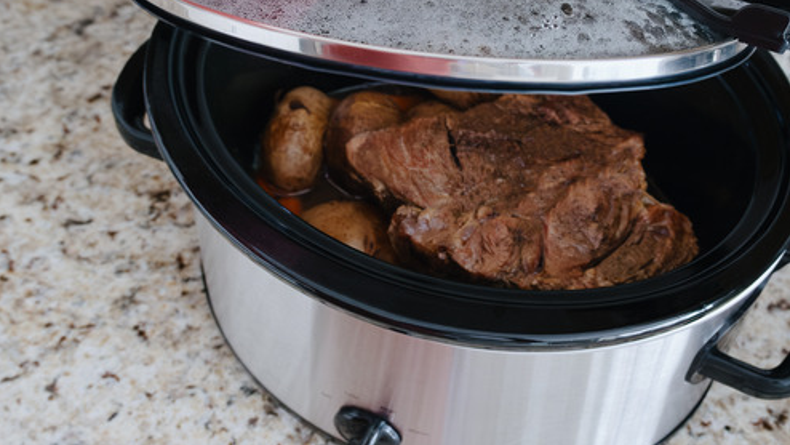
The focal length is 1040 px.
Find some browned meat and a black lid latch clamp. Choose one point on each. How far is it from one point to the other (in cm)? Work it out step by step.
Browned meat: pixel (525, 194), depth ≈ 59.8 cm
Black lid latch clamp: pixel (779, 13), depth ≈ 47.2 cm
Offset across the image ≈ 13.7 cm
Depth offset = 59.8 - 47.2 = 12.6 cm
Distance = √(offset across the image² + depth offset²) = √(13.7² + 12.6²) = 18.6 cm
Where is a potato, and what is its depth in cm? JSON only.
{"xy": [296, 140], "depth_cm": 65.4}
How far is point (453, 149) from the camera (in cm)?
62.4
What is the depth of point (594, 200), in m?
0.595
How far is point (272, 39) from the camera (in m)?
0.467
